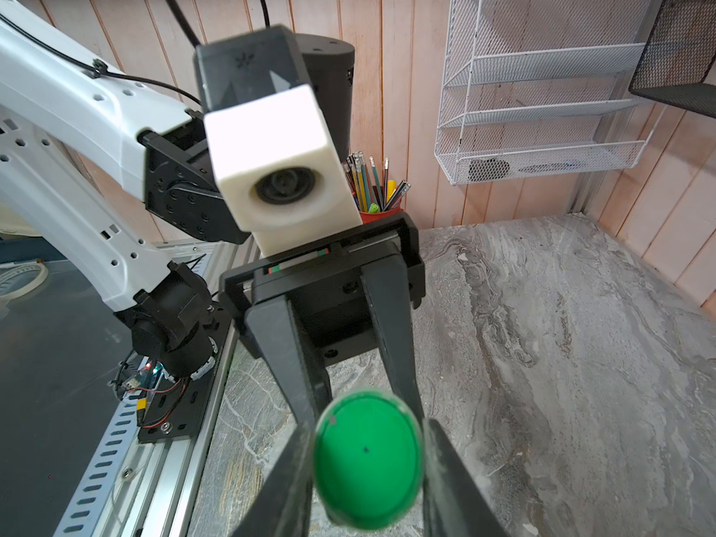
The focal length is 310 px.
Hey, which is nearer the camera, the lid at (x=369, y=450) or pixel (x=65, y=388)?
The lid at (x=369, y=450).
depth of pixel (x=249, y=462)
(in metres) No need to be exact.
0.36m.
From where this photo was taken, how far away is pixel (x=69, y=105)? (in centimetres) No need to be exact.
22cm.
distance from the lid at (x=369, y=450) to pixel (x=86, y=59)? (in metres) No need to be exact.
0.30m.
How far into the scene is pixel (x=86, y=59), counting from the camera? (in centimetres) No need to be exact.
22cm.
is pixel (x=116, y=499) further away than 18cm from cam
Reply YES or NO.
YES.
